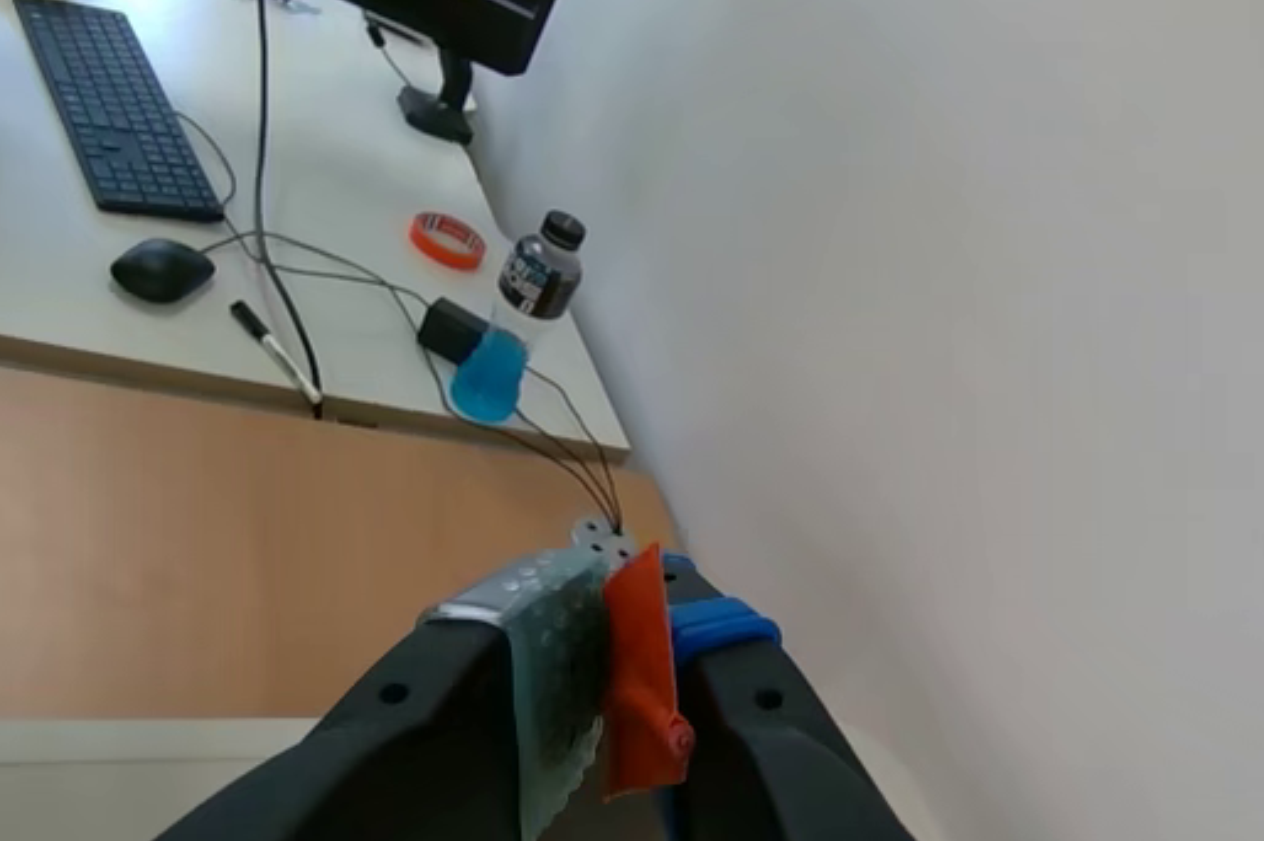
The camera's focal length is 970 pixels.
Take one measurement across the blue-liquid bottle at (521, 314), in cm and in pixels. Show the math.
Actual size ≈ 22.0 cm
Edge pixels: (470, 417), (570, 217)
Size in pixels = √((570 − 470)² + (417 − 217)²) = 224 px
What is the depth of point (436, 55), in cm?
149.9
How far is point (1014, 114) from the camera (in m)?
0.704
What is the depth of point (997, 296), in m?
0.712
